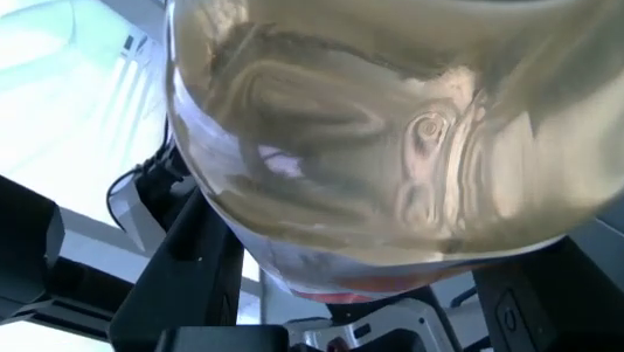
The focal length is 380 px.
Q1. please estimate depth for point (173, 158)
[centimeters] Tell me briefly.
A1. Point (173, 158) is at a depth of 58.5 centimeters.

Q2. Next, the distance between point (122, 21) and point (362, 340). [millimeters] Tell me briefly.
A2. The vector from point (122, 21) to point (362, 340) has a length of 2832 millimeters.

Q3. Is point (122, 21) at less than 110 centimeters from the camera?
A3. No

